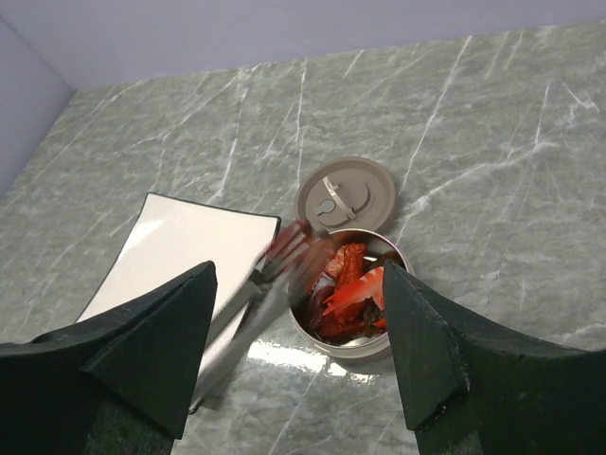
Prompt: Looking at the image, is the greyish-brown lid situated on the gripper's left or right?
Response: right

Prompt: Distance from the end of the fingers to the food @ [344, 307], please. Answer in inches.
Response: 6.9

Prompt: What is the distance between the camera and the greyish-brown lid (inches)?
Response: 16.4

